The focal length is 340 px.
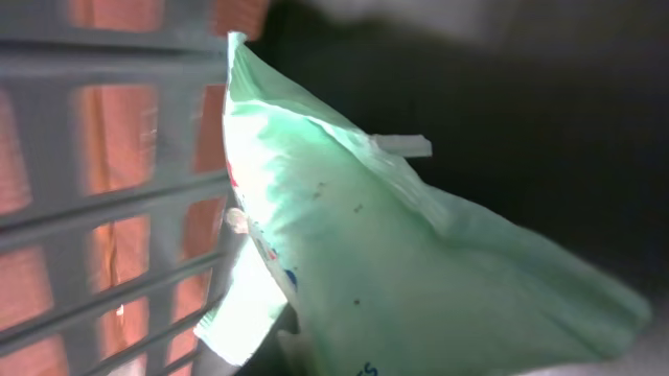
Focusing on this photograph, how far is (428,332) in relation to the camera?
0.087 m

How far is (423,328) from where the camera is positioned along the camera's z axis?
0.087 m

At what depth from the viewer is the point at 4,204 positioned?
0.371 feet

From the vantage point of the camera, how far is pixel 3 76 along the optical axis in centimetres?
9.4
